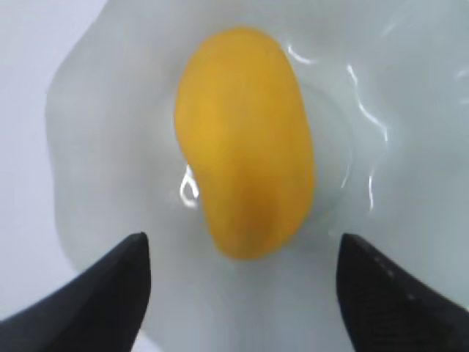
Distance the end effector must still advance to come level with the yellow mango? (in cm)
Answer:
3.9 centimeters
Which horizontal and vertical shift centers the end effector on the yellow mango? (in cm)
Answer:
0.1 centimeters right / 3.4 centimeters up
